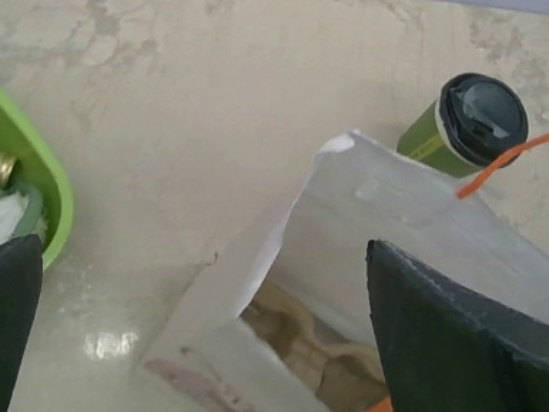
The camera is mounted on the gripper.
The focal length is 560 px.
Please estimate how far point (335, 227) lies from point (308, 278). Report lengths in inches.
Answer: About 3.7 in
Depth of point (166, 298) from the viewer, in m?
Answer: About 0.473 m
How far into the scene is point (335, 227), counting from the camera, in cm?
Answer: About 34.9 cm
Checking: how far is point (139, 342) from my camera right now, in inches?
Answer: About 17.9 in
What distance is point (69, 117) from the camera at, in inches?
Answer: About 19.4 in
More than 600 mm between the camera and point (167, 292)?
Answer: No
